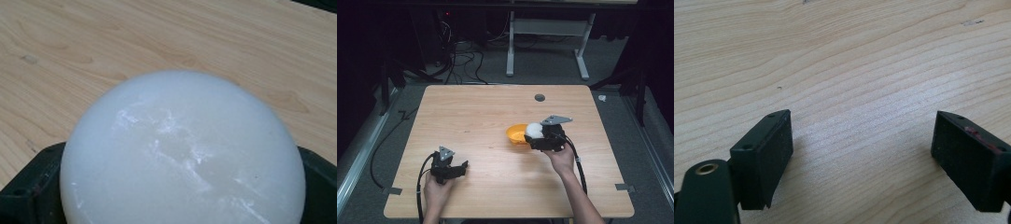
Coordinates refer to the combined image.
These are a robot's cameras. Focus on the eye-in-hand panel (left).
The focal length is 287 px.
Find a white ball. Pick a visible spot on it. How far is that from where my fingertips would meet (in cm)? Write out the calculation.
Where the fingertips would meet: at (172, 166), depth ~ 11.2 cm
White ball: at (182, 183), depth ~ 6.7 cm
Ahead = object depth - fingertip depth = 6.7 - 11.2 = -4.5 cm
Right of the fingertips ~ -0.1 cm
Down from the fingertips ~ 0.1 cm
Distance = sqrt(ahead**2 + right**2 + down**2) = sqrt((-4.5)**2 + (-0.1)**2 + 0.1**2) = 4.5 cm
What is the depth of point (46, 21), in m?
0.364
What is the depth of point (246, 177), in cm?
6.8
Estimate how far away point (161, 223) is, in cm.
6.4
